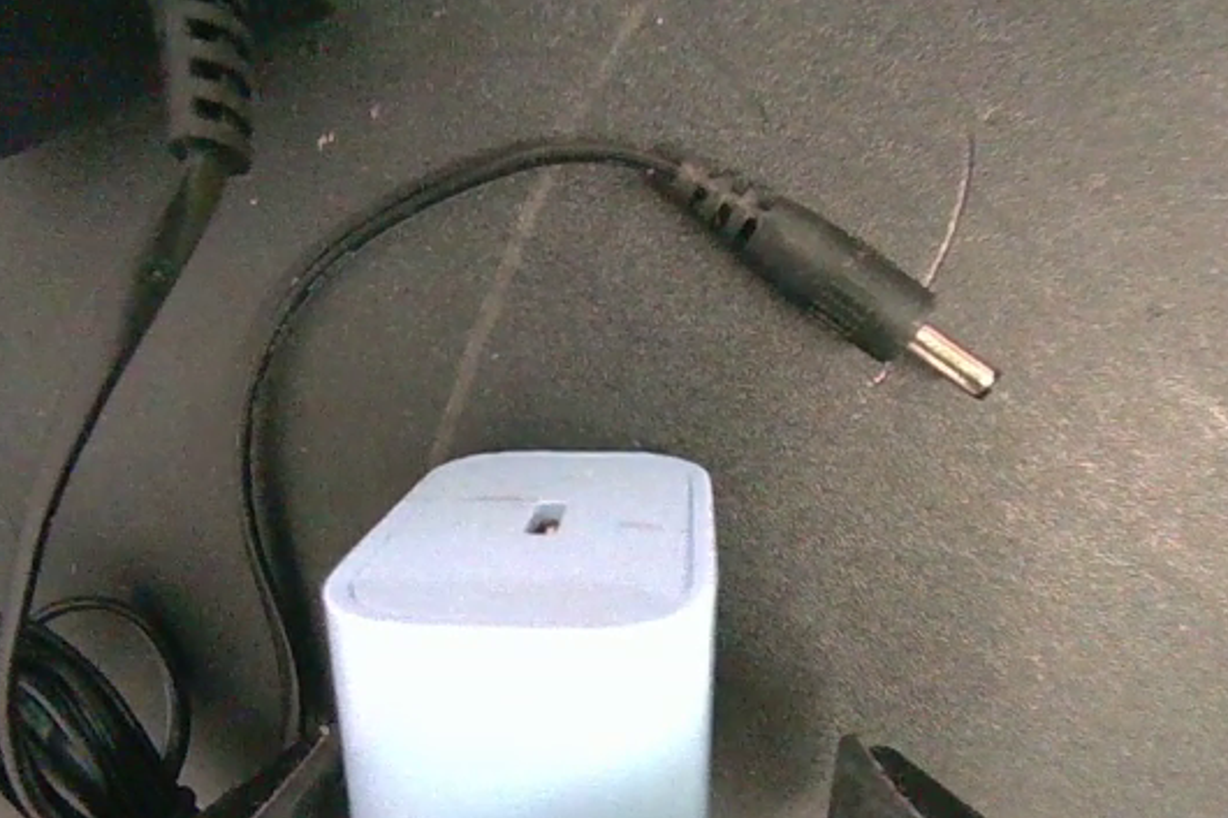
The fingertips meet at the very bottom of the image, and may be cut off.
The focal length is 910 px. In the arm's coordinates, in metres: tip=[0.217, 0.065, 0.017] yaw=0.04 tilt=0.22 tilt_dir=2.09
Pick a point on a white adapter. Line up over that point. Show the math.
White adapter: at (531, 707)
Where the gripper would land: (596, 793)
Offset right in the picture ≈ -0.001 m
Offset up in the picture ≈ 0.027 m
Picture right, in the arm's axes = (cos(yaw), sin(yaw)) = (cos(0.04), sin(0.04)) = (0.999, 0.040)
Picture up, in the arm's axes = (-sin(yaw), cos(yaw)) = (-0.040, 0.999)
Move = offset right × picture right + offset up × picture up = -0.001 × (0.999, 0.040) + 0.027 × (-0.040, 0.999) = (-0.002, 0.027) m
Goal = tip + move = (0.217, 0.065) + (-0.002, 0.027) = (0.215, 0.092) m
Length of the move = √((-0.002)² + 0.027²) = 0.027 m
Lined up already (within 0.02 m)? 0.027 ≥ 0.02, so no
